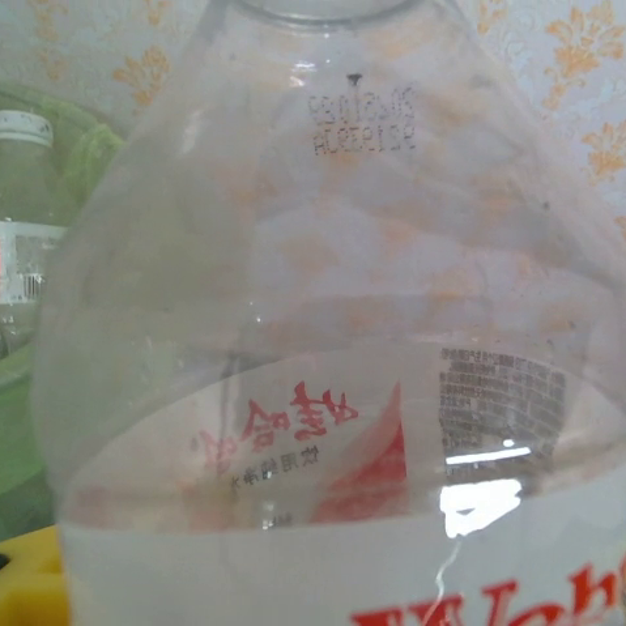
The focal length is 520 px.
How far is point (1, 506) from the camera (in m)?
0.29
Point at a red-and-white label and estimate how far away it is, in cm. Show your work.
Position in the image: (7, 252)
Edge pixels: (15, 222), (15, 302)
Size in the image = 302 - 222 = 80 px
Physical size ≈ 4.7 cm
Depth = focal length · physical size / size in the image = 520 · 4.7 / 80 = 30.6 cm
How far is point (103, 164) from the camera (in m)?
0.33
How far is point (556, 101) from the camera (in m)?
0.38
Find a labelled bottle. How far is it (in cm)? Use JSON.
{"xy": [18, 208], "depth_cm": 30.6}
